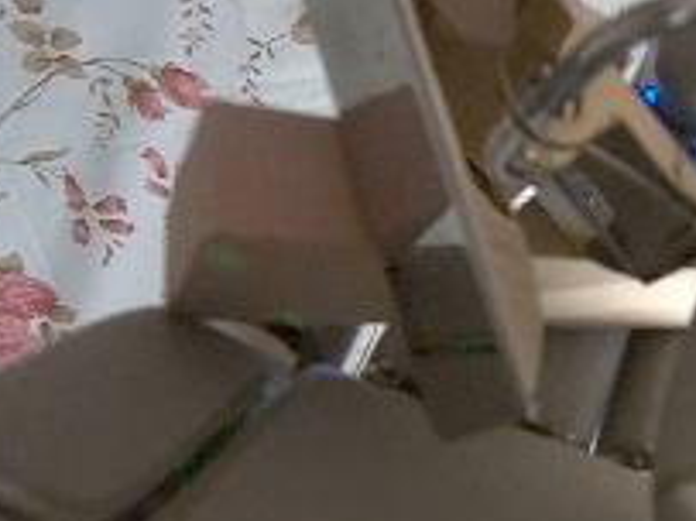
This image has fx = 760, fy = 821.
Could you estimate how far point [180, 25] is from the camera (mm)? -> 600mm
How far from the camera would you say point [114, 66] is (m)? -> 0.623m
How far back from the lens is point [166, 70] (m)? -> 0.617m
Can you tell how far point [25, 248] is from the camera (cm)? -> 71.1cm
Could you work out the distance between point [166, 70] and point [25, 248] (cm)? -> 19.4cm
